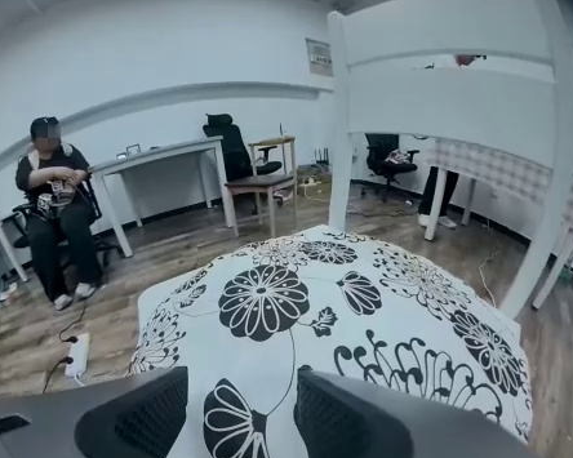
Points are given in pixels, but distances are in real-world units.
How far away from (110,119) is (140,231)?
1.290 m

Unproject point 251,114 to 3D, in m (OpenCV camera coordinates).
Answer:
(-0.379, -1.440, 2.304)

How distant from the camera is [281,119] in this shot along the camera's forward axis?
2544 millimetres

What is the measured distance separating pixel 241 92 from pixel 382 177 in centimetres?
229.7

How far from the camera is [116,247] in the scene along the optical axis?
4.028 ft

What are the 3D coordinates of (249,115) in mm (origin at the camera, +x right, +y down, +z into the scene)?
(-396, -1423, 2302)

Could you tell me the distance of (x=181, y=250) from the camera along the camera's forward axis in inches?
49.63

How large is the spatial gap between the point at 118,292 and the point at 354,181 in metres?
3.553

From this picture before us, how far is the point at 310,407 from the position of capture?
0.075 meters

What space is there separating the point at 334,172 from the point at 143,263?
133.3 cm

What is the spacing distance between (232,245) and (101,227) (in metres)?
1.756

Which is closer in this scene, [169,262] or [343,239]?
[343,239]

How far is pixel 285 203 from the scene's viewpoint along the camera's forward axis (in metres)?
2.276

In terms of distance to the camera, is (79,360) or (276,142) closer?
(79,360)

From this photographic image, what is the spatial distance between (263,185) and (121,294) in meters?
1.022

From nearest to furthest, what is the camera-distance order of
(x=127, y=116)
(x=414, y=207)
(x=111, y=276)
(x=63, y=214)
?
(x=63, y=214), (x=111, y=276), (x=127, y=116), (x=414, y=207)

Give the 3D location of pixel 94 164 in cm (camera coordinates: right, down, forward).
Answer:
(-197.6, -83.1, 147.3)

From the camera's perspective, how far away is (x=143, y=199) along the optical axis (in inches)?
73.79

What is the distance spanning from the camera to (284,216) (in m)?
1.853

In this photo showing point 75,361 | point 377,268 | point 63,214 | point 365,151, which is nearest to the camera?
point 377,268

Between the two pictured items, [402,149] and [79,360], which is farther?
[402,149]

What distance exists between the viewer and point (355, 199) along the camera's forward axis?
238.5 centimetres

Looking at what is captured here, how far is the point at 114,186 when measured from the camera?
5.358 feet
